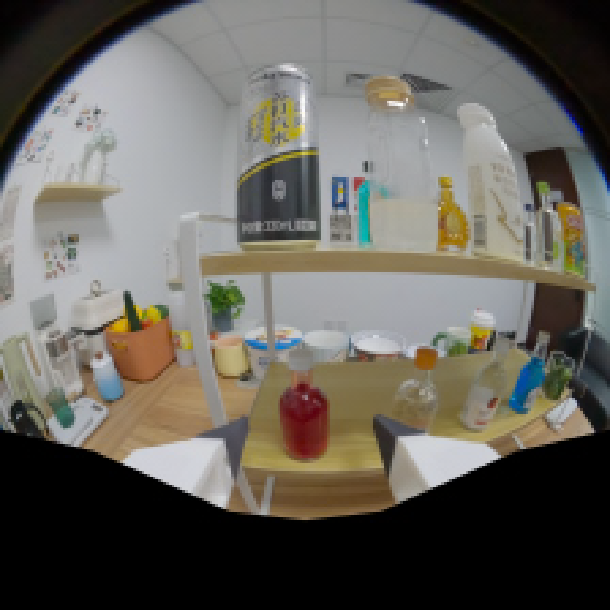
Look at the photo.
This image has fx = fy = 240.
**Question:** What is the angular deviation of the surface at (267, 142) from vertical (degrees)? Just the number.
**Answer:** 1

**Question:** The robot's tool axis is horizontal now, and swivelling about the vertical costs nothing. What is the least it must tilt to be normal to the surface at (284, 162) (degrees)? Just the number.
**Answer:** 2

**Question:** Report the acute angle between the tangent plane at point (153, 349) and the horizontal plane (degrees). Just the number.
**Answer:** 83

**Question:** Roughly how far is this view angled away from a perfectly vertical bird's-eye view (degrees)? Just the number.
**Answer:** 75

